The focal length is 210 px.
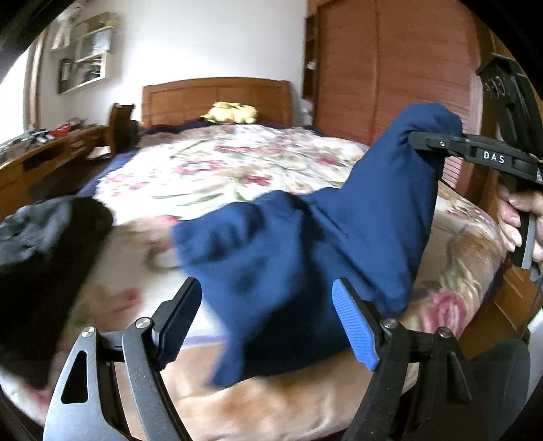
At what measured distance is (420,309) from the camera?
0.205 m

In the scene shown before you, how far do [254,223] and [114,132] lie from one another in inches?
44.98

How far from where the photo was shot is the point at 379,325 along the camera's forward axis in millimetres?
68

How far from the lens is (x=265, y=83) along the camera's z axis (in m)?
1.655

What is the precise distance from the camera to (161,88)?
4.477 ft

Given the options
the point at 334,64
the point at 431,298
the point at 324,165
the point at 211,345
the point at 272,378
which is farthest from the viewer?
the point at 334,64

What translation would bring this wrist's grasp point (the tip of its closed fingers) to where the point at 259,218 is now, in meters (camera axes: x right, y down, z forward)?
(-0.010, -0.050, 0.209)

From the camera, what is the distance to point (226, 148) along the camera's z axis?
1.009 metres

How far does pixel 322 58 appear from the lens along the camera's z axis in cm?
132.3

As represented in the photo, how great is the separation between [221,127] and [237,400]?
65.70 inches

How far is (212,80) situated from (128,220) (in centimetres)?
172.4

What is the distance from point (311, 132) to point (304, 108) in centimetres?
58.3

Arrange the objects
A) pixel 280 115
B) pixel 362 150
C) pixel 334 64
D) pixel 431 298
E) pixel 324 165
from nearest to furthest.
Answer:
pixel 431 298, pixel 324 165, pixel 362 150, pixel 334 64, pixel 280 115

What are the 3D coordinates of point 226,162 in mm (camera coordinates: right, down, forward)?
(-150, -254, 772)

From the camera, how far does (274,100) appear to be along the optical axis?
175.2cm

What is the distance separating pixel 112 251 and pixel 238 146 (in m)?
0.912

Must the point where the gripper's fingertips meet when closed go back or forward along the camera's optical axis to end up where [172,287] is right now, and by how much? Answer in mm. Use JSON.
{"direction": "forward", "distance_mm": 121}

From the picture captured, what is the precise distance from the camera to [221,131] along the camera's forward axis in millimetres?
1421

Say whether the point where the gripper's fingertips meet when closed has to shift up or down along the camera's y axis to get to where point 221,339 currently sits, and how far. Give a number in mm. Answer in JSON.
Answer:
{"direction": "down", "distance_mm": 78}

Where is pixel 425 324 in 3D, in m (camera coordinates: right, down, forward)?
(0.205, 0.123, 0.188)

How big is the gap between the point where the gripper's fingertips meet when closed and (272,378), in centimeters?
10.6

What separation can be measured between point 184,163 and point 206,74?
1370mm

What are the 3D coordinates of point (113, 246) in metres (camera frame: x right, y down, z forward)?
(-0.282, 0.034, 0.311)

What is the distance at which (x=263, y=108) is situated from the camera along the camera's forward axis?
1750mm

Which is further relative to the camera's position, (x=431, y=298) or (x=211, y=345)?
(x=431, y=298)

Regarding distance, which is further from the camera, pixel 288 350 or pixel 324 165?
pixel 324 165

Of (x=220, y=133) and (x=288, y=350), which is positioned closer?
(x=288, y=350)
